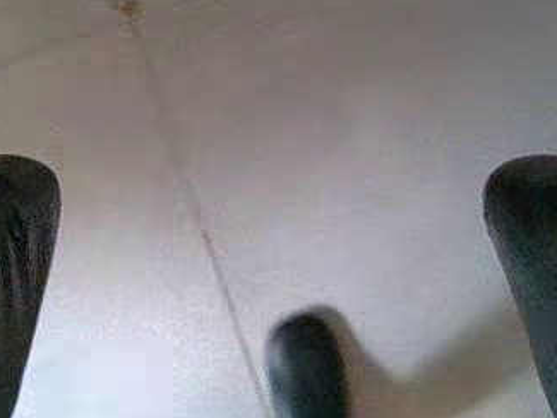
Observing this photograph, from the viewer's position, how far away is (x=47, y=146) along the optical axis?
2.086 feet

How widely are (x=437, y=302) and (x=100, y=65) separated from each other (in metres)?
0.379

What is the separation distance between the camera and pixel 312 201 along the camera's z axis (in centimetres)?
65.3

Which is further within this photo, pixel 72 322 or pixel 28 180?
pixel 72 322

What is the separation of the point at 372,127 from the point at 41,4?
0.329 m

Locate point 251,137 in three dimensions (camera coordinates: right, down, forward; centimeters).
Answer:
(-2.5, -6.6, 64.9)

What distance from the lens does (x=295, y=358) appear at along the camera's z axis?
0.653 metres

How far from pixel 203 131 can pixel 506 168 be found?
556 millimetres

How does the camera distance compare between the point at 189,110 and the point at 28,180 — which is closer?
the point at 28,180

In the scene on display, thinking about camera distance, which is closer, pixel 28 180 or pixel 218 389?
pixel 28 180

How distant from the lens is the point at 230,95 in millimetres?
646

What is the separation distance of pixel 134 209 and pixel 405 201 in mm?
249

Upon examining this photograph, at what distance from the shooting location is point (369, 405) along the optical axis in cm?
66.1

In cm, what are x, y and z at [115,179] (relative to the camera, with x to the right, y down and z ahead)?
(-15.0, -2.8, 64.1)

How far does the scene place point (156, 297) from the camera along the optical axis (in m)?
0.646

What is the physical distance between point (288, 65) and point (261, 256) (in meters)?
0.178

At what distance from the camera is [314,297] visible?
65.6 centimetres

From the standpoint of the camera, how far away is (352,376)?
0.662 metres

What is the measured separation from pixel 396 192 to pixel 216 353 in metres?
0.221

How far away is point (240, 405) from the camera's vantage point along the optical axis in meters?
0.653

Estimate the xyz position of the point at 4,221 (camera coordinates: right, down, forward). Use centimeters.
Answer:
(-3.1, 0.2, 7.9)
